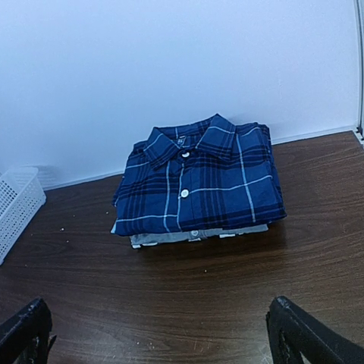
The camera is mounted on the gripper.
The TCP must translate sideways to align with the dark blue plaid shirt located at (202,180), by 6.6 cm to the right.
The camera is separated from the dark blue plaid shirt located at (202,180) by 37.8 cm.
